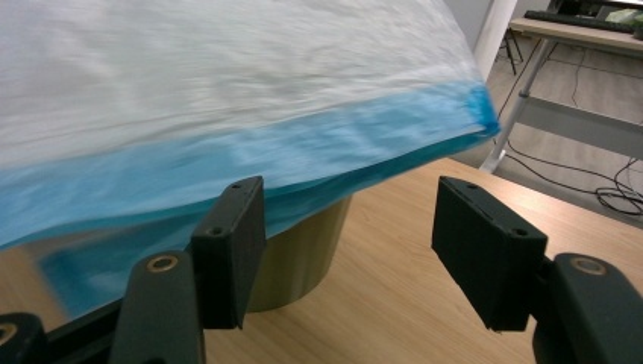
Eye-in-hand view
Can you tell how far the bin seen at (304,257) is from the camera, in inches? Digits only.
9.6
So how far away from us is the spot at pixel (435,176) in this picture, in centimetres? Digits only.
46.6
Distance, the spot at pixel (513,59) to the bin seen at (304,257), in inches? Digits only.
166.6
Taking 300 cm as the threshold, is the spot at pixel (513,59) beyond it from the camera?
Yes
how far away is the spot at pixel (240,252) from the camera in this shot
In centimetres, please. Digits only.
7.4
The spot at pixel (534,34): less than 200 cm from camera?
Yes
